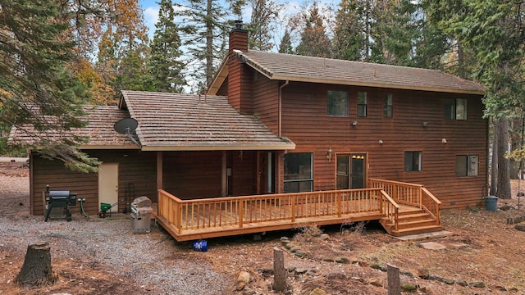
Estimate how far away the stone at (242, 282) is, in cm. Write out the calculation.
Opposite edges: (241, 271), (241, 290)
Actual span ~ 33.8 cm
Span in the image = 290 - 271 = 19 px
Focal length ~ 360 px
Depth = focal length * actual span / span in the image = 360 * 33.8 / 19 = 640.4 cm
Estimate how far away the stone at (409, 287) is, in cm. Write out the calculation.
Opposite edges: (400, 286), (417, 287)
Actual span ~ 30.4 cm
Span in the image = sqrt((417 - 400)**2 + (287 - 286)**2) = 17 px
Depth = focal length * actual span / span in the image = 360 * 30.4 / 17 = 643.8 cm
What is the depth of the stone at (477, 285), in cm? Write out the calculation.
Opposite edges: (468, 284), (485, 284)
Actual span ~ 32.1 cm
Span in the image = 485 - 468 = 17 px
Depth = focal length * actual span / span in the image = 360 * 32.1 / 17 = 679.8 cm
